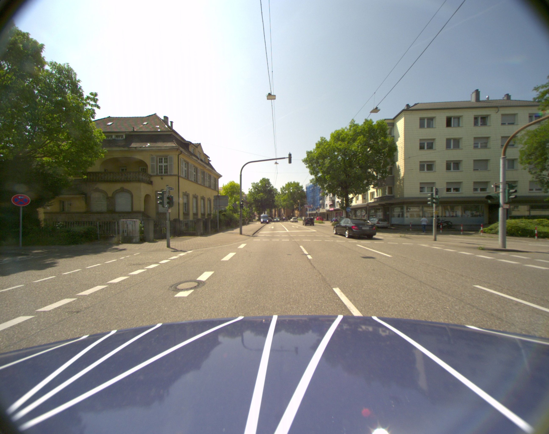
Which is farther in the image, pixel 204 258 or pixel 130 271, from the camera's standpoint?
pixel 204 258

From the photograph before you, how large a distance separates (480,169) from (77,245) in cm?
4137

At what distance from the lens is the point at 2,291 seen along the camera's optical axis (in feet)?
16.2

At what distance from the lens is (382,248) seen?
36.0 feet

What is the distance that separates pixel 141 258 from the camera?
851 centimetres

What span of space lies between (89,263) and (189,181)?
53.3 ft

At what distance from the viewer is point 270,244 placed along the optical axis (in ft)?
38.9

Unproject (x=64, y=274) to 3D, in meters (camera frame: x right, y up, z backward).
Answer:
(-6.94, -1.82, -6.35)

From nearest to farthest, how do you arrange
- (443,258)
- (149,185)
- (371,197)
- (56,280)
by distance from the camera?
(56,280) → (443,258) → (149,185) → (371,197)

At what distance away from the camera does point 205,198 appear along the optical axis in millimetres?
27605

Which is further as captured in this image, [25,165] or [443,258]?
[25,165]

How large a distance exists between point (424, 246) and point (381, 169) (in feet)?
51.2

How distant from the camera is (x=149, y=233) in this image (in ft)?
41.7

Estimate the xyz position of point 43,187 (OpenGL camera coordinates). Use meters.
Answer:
(-14.25, 1.97, -11.82)

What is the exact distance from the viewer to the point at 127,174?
18620mm

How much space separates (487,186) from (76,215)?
47.3m

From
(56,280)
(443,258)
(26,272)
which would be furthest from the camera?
(443,258)

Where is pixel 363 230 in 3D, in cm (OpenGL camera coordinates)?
(539, -67, -1177)

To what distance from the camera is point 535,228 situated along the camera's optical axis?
1738 cm

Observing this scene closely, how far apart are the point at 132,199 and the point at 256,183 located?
5330 cm

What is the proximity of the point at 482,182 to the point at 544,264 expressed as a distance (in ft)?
80.4

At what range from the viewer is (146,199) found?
20.1m

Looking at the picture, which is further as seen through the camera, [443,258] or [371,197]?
[371,197]
